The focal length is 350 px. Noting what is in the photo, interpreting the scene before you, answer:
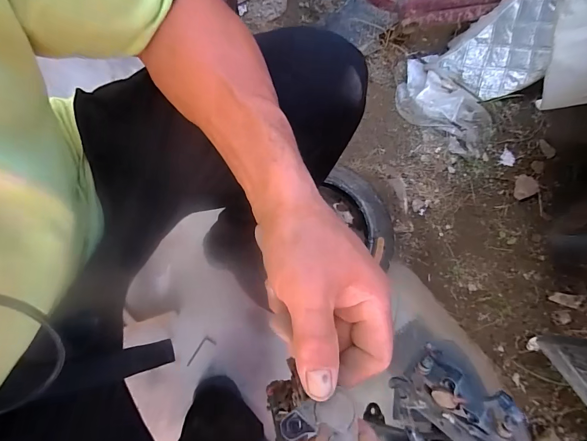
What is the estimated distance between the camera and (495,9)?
883 millimetres

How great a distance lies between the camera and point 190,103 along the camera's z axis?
296 millimetres

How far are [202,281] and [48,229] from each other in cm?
53.9

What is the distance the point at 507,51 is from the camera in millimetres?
898

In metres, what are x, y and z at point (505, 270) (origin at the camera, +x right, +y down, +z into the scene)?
(0.522, 0.124, 0.856)

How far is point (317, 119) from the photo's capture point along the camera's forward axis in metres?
0.399

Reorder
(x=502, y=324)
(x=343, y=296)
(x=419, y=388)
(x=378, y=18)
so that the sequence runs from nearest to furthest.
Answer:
1. (x=343, y=296)
2. (x=419, y=388)
3. (x=502, y=324)
4. (x=378, y=18)

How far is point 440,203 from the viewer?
891 mm

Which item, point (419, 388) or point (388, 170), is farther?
point (388, 170)

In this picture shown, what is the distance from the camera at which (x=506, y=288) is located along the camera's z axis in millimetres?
846

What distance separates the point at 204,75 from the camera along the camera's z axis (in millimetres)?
276

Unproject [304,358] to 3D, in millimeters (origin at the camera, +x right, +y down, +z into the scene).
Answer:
(6, 75, 190)

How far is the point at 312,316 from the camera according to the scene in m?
0.188

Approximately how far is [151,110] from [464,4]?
3.007 feet

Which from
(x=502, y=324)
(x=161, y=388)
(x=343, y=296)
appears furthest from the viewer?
(x=502, y=324)

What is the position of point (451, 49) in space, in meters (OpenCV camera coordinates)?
(0.437, -0.470, 0.959)

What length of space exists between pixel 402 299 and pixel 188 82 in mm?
671

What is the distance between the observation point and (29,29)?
0.224 meters

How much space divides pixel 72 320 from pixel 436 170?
0.852 m

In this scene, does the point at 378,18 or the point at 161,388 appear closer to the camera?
the point at 161,388

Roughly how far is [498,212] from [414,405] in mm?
693

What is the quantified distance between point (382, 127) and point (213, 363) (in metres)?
0.731

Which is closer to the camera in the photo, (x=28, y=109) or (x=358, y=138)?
(x=28, y=109)
